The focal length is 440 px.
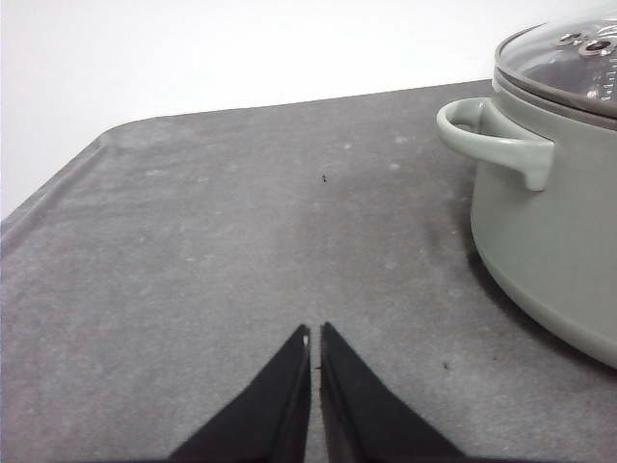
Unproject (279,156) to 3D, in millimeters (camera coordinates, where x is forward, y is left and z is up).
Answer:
(541, 52, 92)

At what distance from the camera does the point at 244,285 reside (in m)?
0.34

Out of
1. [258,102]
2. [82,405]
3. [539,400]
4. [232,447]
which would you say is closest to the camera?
[232,447]

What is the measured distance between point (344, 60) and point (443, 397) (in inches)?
22.64

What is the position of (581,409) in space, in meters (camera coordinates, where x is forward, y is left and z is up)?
(0.222, -0.132, -0.090)

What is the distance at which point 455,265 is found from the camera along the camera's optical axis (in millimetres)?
328

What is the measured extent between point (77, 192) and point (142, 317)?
275mm

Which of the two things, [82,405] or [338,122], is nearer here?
[82,405]

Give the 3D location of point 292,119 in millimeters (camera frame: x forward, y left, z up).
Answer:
(659, 43, 168)

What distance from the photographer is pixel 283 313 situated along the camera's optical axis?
0.30m

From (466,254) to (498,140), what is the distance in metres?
0.15

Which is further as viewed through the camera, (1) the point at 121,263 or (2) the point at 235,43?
(2) the point at 235,43

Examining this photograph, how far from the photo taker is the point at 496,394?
23.5 cm

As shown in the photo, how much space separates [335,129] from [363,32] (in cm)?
18.0

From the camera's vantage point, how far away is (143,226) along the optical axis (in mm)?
431

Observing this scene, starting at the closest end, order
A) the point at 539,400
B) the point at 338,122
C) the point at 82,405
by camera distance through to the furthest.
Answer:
the point at 539,400 → the point at 82,405 → the point at 338,122

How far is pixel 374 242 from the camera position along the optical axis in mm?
365

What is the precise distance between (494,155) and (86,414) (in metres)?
0.26

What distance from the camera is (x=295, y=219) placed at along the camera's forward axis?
16.15 inches

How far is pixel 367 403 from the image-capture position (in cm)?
8.4

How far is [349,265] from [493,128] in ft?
0.49

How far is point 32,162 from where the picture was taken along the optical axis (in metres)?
0.76

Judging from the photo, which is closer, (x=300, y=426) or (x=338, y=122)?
(x=300, y=426)
